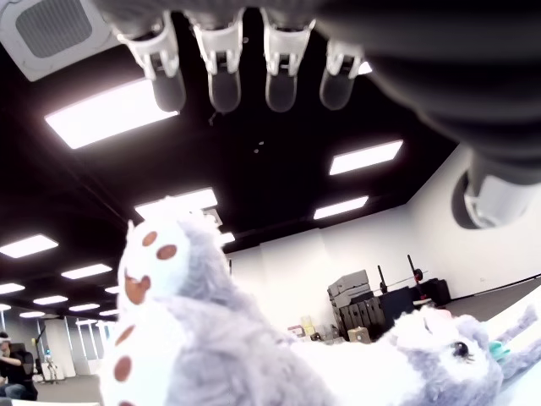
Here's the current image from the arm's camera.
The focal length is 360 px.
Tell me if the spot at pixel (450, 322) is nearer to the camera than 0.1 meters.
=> no
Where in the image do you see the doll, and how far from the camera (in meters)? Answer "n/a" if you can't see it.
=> (212, 337), 0.072 meters
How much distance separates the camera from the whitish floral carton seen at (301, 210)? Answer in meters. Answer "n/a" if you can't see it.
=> n/a
